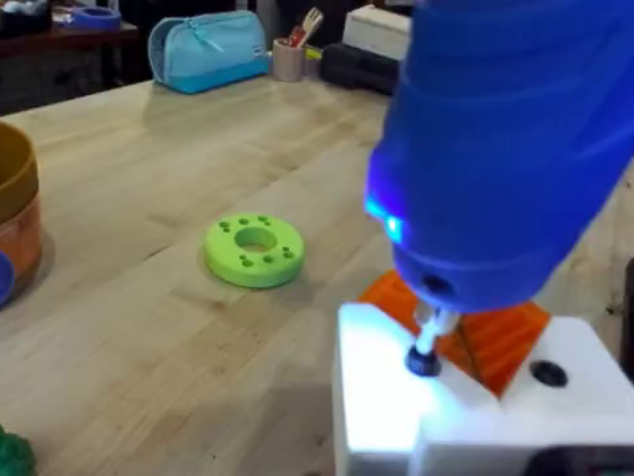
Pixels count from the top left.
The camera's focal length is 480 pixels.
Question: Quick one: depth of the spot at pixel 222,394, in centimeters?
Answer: Somewhere near 31.8 centimeters.

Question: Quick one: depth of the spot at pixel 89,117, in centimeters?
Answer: Somewhere near 61.0 centimeters.

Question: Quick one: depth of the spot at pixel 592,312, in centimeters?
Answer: Somewhere near 46.0 centimeters.

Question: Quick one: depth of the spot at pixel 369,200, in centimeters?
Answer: Somewhere near 12.4 centimeters.

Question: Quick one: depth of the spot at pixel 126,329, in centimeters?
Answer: Somewhere near 34.8 centimeters.

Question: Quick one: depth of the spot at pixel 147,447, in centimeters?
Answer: Somewhere near 28.1 centimeters.

